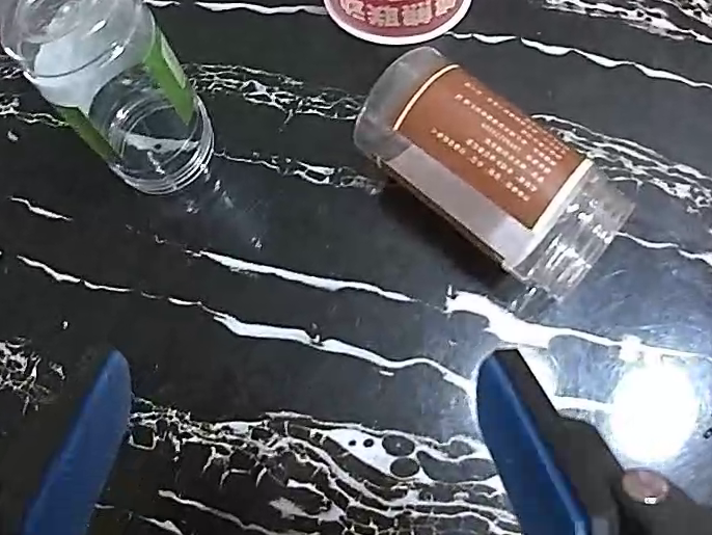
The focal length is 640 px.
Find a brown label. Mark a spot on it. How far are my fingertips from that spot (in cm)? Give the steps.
Where the fingertips would meet: pixel (306, 361), depth ≈ 12.9 cm
Brown label: pixel (458, 122), depth ≈ 26.0 cm
Forward = object depth - fingertip depth = 26.0 - 12.9 = 13.1 cm
Right of the fingertips ≈ 6.4 cm
Down from the fingertips ≈ -6.3 cm
Distance = √(forward² + right² + down²) = √(13.1² + 6.4² + (-6.3)²) = 15.9 cm
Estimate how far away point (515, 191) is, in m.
0.246
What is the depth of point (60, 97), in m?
0.249
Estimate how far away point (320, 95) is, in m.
0.349
